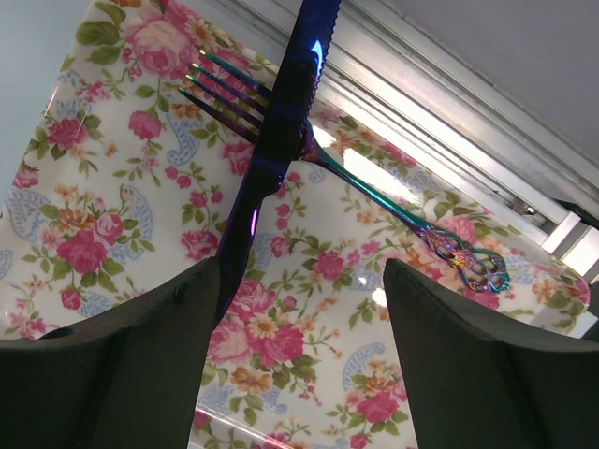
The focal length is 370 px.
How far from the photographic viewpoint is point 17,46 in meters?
0.171

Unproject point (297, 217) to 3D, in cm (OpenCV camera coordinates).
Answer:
(-0.4, -0.5, 19.7)

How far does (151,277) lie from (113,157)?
67mm

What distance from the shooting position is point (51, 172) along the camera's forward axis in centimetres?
18.2

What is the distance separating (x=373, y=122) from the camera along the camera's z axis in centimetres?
20.1

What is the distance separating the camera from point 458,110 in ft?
0.661

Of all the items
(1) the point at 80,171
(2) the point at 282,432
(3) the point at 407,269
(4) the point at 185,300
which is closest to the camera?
(4) the point at 185,300

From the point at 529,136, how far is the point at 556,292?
0.095m

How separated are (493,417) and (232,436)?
21.2cm

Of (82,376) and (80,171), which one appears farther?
(80,171)

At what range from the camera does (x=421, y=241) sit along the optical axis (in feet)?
0.675

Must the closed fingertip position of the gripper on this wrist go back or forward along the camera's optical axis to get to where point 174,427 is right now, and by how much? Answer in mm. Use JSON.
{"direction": "back", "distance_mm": 47}

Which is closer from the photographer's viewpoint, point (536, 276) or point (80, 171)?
point (80, 171)

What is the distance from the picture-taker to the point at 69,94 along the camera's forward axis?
0.547ft

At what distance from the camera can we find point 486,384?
0.069 meters

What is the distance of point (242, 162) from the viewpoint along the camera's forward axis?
0.188 metres

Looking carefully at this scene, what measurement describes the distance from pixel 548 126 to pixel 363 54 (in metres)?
0.112

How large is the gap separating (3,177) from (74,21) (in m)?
0.087

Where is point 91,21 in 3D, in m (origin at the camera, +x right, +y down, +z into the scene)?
(-0.093, -0.089, 0.158)

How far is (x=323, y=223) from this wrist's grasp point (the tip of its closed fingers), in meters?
0.054

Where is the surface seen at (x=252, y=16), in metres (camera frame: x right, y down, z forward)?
(-0.025, -0.104, 0.179)

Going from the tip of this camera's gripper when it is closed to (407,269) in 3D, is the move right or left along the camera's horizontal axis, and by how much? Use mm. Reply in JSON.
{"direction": "right", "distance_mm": 39}

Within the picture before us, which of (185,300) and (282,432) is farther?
(282,432)

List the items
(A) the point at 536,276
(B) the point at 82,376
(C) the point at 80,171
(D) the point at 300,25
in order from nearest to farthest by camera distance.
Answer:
1. (B) the point at 82,376
2. (D) the point at 300,25
3. (C) the point at 80,171
4. (A) the point at 536,276

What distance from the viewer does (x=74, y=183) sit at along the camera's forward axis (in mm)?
187

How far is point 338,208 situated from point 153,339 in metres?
0.127

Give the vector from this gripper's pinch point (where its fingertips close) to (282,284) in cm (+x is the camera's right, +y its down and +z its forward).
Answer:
(-1.1, 1.6, 5.8)
